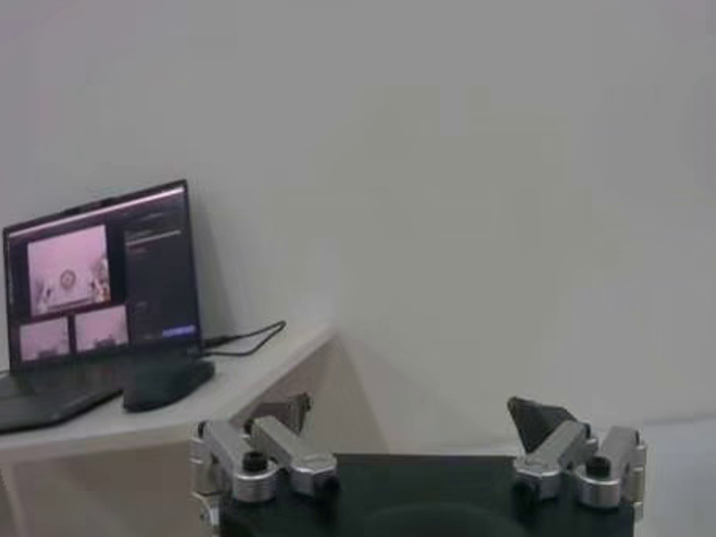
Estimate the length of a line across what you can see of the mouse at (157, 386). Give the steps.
True span ≈ 8.9 cm
Edges: (123, 398), (212, 368)
Span in pixels = √((212 − 123)² + (398 − 368)²) = 94 px
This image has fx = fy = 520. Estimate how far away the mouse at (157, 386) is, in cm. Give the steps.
Distance = focal length × true span ÷ span in pixels = 520 × 8.9 ÷ 94 = 49.2 cm
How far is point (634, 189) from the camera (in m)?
0.653
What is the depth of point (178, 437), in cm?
44.0
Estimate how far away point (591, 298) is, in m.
0.680
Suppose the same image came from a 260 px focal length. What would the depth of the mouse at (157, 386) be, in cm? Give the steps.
Distance = focal length × true span ÷ span in pixels = 260 × 8.9 ÷ 94 = 24.6 cm
